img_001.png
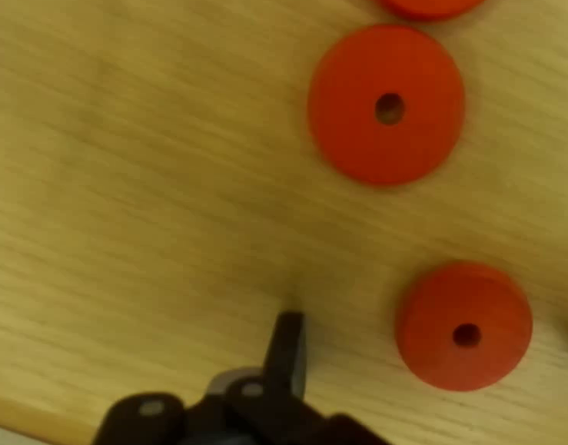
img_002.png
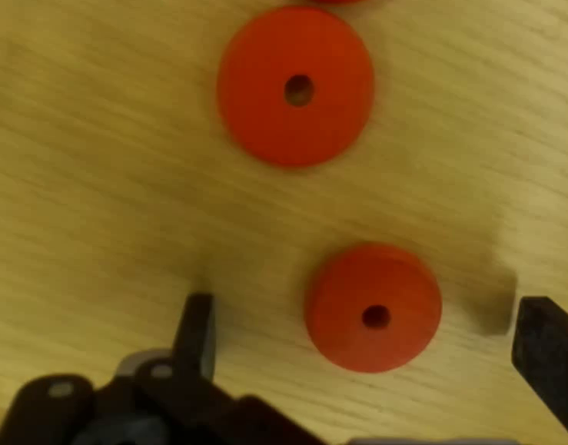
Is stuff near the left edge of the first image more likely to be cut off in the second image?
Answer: Yes
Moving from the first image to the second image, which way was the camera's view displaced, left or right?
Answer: Right
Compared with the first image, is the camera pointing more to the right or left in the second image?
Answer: Right
